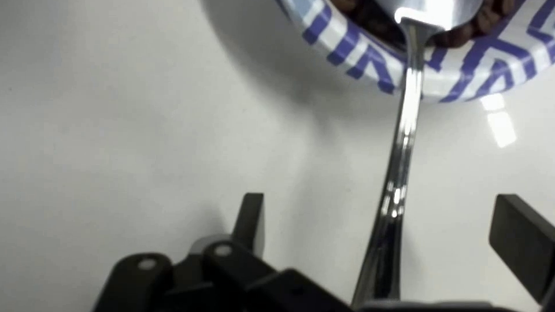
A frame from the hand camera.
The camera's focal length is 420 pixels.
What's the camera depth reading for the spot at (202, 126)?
around 18.1 cm
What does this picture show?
It shows a robot gripper's view of a shiny metal utensil resting in a blue-and-white patterned dish on a white surface.
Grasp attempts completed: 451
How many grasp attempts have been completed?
451 grasp attempts
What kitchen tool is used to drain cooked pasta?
A colander
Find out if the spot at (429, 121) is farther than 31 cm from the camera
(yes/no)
no
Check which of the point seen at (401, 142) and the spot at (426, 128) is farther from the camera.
the spot at (426, 128)
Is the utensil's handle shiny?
Yes, the handle is shiny.
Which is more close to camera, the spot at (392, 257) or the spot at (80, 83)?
the spot at (392, 257)
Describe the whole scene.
A shiny metal utensil rests with one end in a white dish with a blue pattern, and its handle extends down over a smooth white surface. There is something dark brown in the dish. Black gripper parts show along the bottom and at the right edge.
